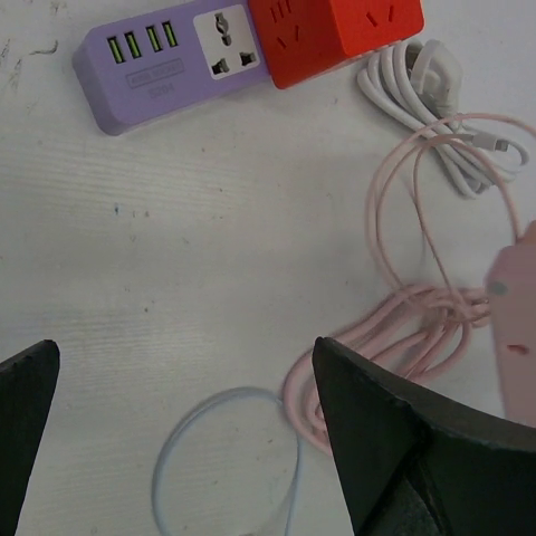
1. If you cropped rows off the bottom of the photo one at a time, which of the pink power strip located at <524, 276> or the purple power strip located at <134, 84> would disappear first? Format: JSON
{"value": "the pink power strip"}
2. Which of the purple power strip located at <134, 84> or the red-orange plug located at <308, 36> could be slid left, as the camera sees it, without getting any closer to the other? Format: JSON
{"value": "the purple power strip"}
3. To start with the leftmost of the two items in the image, which should the arm pick up, the purple power strip located at <134, 84> or the pink power strip located at <524, 276>? Format: JSON
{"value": "the purple power strip"}
4. To blur out the pink power strip located at <524, 276> for privacy, which half of the image can stay sharp, right or left? Format: JSON
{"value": "left"}
5. Rotating the picture 90 degrees counterclockwise, which would sit farther left, the purple power strip located at <134, 84> or the pink power strip located at <524, 276>? Format: JSON
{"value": "the purple power strip"}
